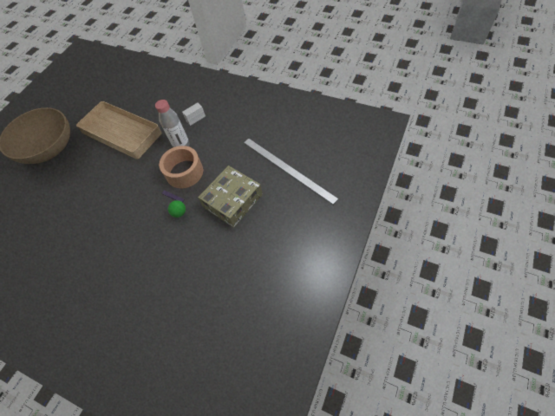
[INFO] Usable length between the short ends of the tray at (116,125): 21.4 centimeters
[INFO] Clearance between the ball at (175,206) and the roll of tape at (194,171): 5.1 centimeters
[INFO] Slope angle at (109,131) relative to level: 0 degrees
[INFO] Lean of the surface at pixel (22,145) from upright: 50 degrees
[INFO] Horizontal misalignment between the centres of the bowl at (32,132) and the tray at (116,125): 20.8 centimeters
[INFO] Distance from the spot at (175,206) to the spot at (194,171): 10.3 centimeters
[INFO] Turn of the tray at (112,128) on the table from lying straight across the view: 30 degrees
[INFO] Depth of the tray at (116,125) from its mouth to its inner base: 2.8 centimeters
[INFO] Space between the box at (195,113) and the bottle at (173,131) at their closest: 4.6 centimeters
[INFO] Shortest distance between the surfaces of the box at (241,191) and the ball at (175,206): 3.7 centimeters
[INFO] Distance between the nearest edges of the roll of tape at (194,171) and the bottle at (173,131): 2.5 centimeters
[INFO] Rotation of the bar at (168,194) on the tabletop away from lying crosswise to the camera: 28 degrees
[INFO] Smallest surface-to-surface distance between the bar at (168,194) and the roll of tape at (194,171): 1.9 centimeters
